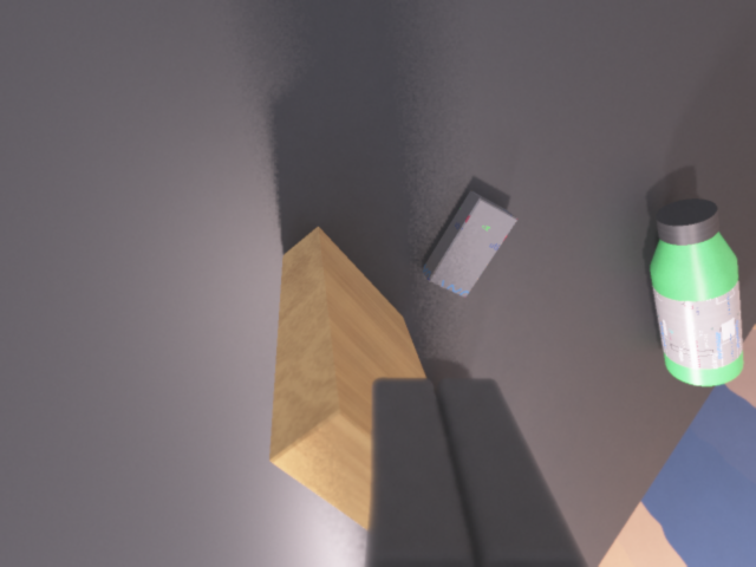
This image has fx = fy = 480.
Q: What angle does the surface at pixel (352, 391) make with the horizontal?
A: Approximately 90°.
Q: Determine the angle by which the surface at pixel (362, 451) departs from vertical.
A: Approximately 90°.
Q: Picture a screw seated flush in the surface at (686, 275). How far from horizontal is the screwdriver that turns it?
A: Approximately 43°.
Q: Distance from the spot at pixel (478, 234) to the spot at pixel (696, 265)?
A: Approximately 126 millimeters.
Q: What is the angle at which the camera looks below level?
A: Approximately 62°.
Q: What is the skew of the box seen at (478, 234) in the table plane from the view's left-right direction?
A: Approximately 61°.
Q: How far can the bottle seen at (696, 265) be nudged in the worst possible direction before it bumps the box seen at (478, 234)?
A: Approximately 85 millimeters.
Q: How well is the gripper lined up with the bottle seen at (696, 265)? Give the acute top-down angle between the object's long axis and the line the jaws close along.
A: Approximately 66°.
